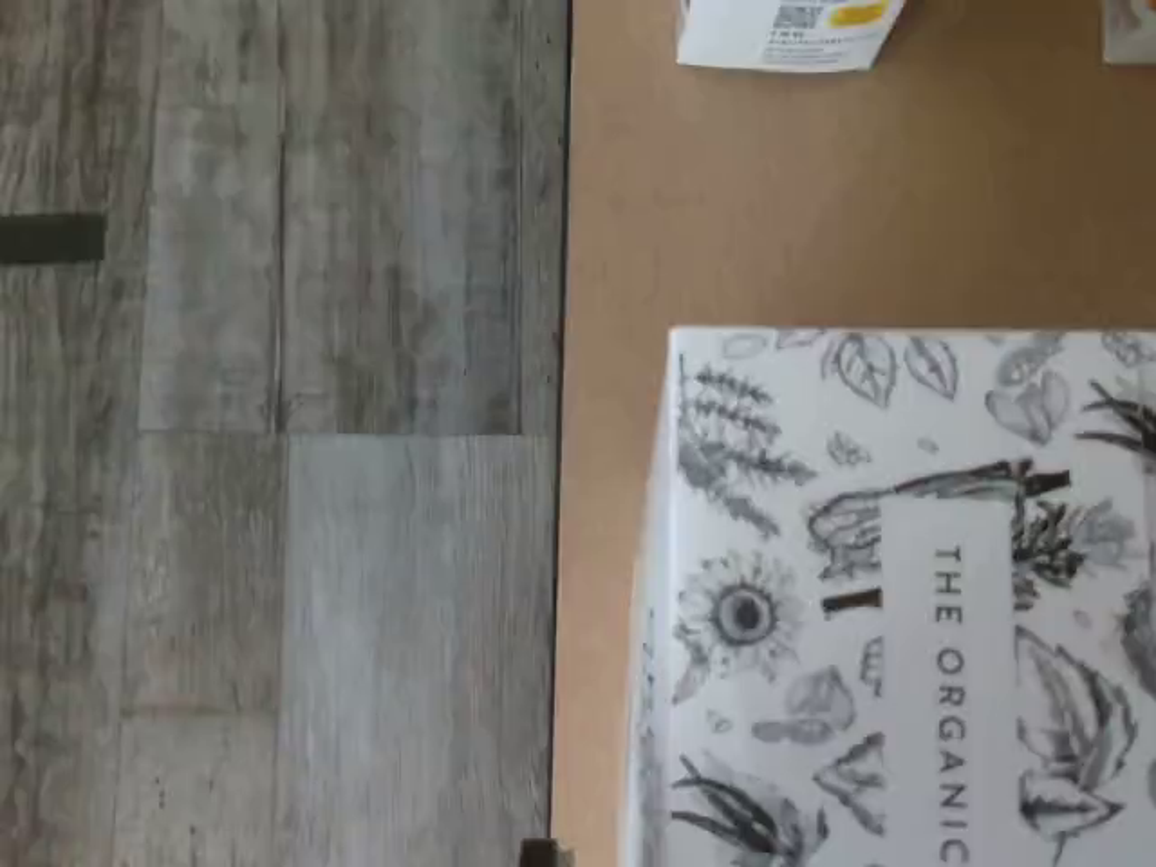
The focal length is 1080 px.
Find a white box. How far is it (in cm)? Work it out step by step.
Position in the image: (736, 35)
Edges: (680, 36), (885, 36)
Span in pixels = 885 - 680 = 205 px
Physical span ≈ 5.7 cm
Distance = focal length · physical span / span in pixels = 1080 · 5.7 / 205 = 30.0 cm
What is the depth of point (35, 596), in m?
0.38
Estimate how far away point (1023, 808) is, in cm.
12.0
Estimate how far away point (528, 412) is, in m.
0.39
